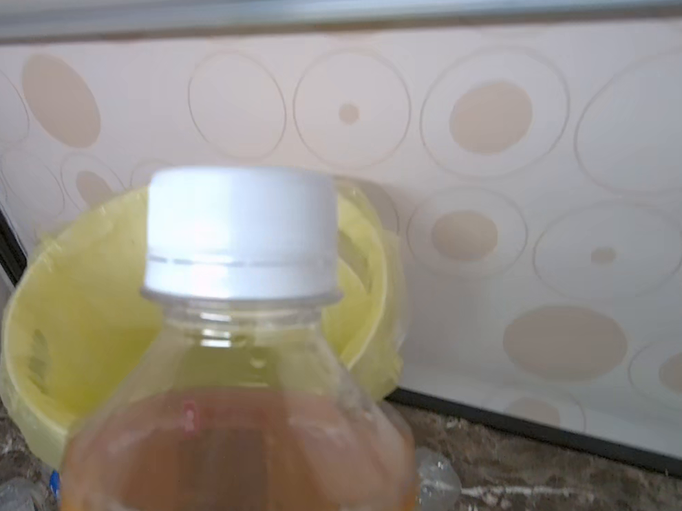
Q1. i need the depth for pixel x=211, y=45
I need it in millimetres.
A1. I'd estimate 418 mm.

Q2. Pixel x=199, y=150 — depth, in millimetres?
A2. The depth is 489 mm.

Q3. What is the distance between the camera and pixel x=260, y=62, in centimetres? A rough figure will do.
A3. Pixel x=260, y=62 sits about 42 cm away.

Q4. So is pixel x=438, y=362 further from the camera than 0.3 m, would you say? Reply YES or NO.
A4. YES

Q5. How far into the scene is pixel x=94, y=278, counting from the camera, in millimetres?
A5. Close to 369 mm.

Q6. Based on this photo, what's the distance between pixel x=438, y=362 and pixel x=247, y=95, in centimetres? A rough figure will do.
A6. Close to 37 cm.

